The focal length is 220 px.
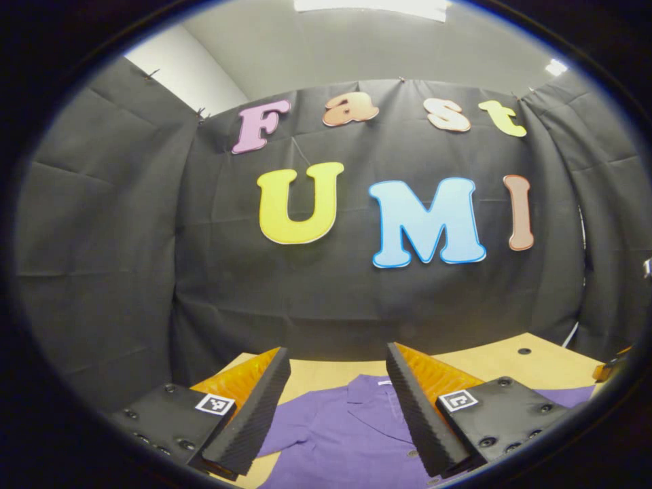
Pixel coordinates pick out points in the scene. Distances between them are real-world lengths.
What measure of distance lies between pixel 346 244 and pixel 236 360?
2.101ft

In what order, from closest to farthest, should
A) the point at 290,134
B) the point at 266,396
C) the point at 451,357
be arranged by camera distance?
the point at 266,396, the point at 451,357, the point at 290,134

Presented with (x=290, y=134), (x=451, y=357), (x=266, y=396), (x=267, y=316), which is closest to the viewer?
(x=266, y=396)

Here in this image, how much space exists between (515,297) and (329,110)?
1.32 m

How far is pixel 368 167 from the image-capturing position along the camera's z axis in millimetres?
805

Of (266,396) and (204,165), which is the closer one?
(266,396)

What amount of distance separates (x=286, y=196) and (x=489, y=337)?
1.05m

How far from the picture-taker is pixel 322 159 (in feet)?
2.86

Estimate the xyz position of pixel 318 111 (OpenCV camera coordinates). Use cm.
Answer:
(-5.1, -80.6, 96.0)

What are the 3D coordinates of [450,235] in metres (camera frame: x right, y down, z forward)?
(0.427, -0.038, 0.659)

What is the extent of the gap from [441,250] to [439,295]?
0.17m

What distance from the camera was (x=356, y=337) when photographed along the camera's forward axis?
689 millimetres

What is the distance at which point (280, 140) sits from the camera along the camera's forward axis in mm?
964

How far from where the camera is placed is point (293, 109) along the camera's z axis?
1.01m

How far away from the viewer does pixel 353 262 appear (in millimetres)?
736

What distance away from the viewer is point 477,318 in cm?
60.6

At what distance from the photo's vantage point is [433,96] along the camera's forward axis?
0.80m

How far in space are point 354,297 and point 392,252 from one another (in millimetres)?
217

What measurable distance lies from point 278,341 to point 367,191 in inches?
28.90

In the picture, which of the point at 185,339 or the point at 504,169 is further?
the point at 185,339

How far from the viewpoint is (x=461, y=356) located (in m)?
0.54

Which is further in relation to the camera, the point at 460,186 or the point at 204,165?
the point at 204,165

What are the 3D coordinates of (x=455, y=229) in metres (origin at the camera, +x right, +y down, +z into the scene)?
(0.448, -0.063, 0.658)
